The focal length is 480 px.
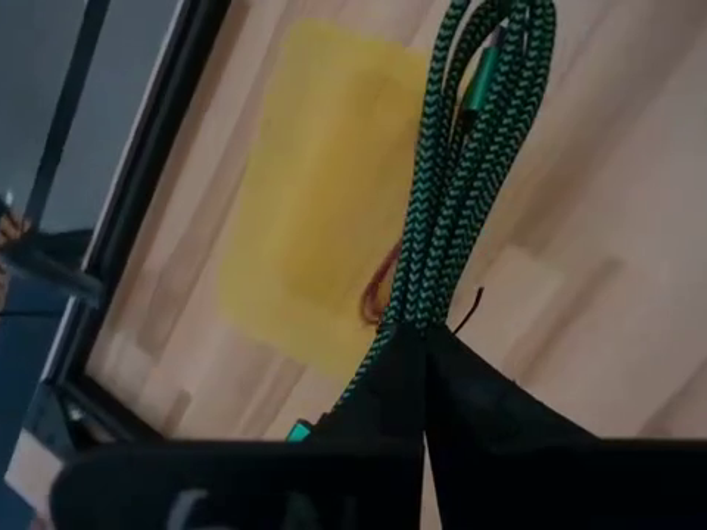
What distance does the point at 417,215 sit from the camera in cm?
12.1

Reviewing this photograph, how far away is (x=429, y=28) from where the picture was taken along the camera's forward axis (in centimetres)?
29.4

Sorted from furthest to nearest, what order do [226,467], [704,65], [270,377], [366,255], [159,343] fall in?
[159,343] → [270,377] → [366,255] → [704,65] → [226,467]

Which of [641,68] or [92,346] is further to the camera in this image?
[92,346]

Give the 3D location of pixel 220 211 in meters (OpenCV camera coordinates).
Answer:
(-0.101, -0.041, 0.370)

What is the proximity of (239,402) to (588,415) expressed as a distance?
26.6cm

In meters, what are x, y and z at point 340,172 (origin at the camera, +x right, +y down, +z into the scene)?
(-0.008, -0.064, 0.331)

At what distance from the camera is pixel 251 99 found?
0.345 metres

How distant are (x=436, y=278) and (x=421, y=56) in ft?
0.751

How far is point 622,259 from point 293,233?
220mm

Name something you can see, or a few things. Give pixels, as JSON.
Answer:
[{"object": "reddish cable", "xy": [371, 290]}]

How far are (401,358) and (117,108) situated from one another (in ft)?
5.307

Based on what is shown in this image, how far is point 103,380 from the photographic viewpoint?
44.5cm

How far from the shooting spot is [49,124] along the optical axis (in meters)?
1.553

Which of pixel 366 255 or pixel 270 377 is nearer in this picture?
pixel 366 255

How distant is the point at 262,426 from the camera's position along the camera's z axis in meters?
0.394

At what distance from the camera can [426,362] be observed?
0.279ft

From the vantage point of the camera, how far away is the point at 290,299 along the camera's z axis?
0.364 meters
